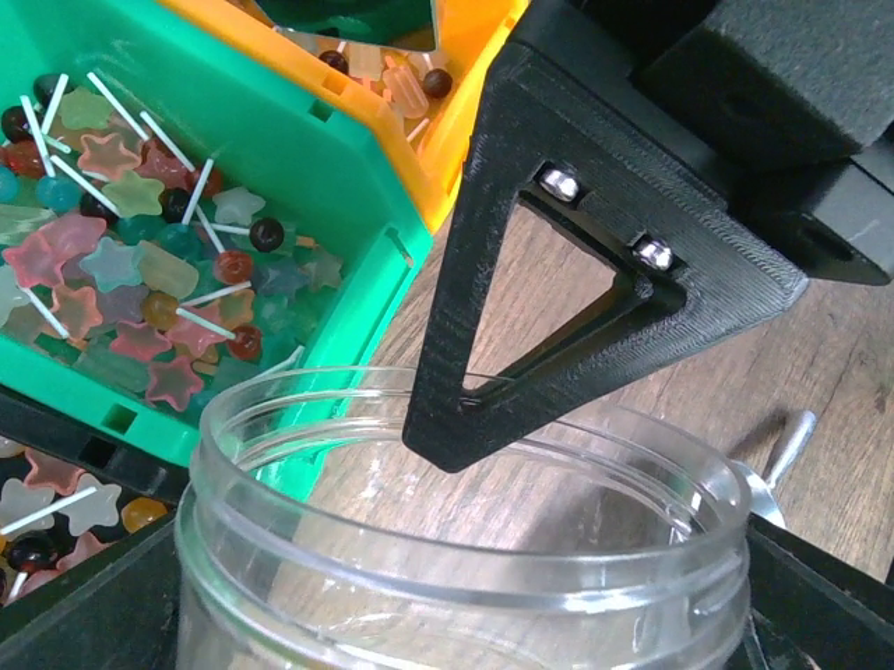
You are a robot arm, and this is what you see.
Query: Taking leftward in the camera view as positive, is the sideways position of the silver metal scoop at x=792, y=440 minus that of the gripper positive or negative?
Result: negative
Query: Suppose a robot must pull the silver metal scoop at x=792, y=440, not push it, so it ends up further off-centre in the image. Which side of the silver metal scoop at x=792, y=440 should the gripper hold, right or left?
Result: right
